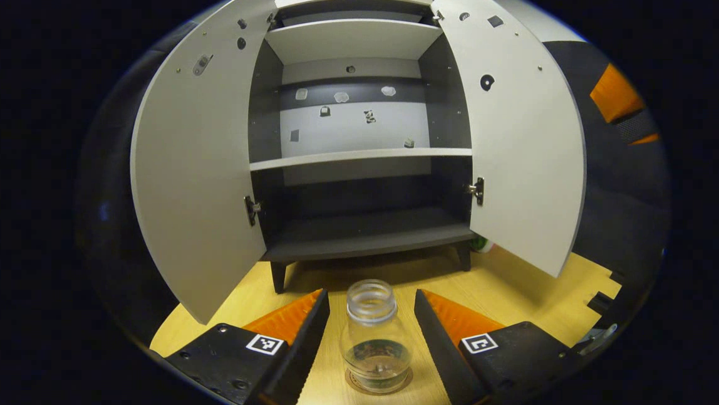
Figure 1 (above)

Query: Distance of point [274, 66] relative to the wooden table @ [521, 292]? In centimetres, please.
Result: I get 96.0 cm.
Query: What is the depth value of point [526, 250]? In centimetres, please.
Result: About 22.7 cm.
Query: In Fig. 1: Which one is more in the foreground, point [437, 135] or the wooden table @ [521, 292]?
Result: The wooden table @ [521, 292] is in front.
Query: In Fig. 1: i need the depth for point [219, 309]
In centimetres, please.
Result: About 31.5 cm from the camera.
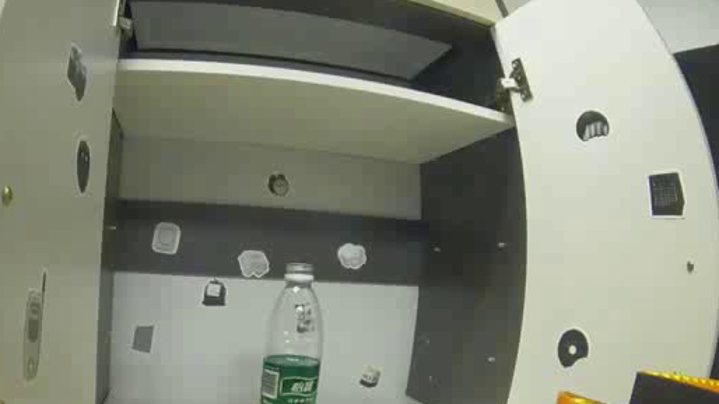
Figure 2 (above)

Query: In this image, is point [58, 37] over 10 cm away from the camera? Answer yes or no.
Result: yes
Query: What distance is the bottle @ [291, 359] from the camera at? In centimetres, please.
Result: Around 41.9 cm.
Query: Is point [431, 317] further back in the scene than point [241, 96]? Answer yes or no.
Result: yes
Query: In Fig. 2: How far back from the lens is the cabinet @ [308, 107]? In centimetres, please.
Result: It's about 54.1 cm away.
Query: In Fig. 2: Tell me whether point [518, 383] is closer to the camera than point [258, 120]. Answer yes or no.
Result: yes
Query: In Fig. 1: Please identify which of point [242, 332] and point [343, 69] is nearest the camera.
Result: Point [242, 332] sits closer.
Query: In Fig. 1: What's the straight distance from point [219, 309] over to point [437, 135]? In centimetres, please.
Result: It comes to 80.6 cm.
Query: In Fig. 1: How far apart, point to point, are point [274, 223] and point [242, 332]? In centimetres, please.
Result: ~42.6 cm
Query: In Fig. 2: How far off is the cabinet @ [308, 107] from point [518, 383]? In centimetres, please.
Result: approx 43.9 cm
